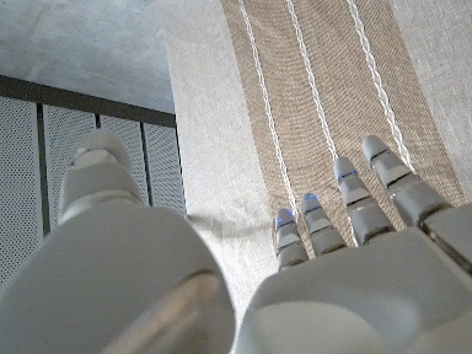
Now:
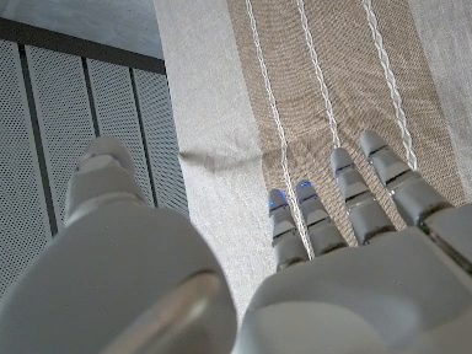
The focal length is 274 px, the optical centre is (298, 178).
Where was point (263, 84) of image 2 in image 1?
[274, 151]
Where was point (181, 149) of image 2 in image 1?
[188, 210]
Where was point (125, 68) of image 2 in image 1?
[137, 123]
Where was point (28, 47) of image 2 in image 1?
[46, 106]
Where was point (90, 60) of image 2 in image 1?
[103, 116]
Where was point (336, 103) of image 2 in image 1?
hidden
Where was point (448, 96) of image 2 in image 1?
[465, 174]
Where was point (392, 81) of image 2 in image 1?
[406, 156]
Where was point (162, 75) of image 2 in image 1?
[172, 130]
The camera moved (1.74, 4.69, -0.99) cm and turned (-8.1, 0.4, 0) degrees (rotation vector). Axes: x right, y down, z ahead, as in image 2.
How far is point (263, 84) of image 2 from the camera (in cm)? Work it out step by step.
In image 1: (274, 151)
Lens distortion: small, but non-square pixels can throw off triangulation
Depth by eye ≈ 54.4 cm
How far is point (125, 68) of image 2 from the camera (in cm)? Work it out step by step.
In image 1: (137, 123)
Lens distortion: small, but non-square pixels can throw off triangulation
Depth by eye ≈ 134.2 cm
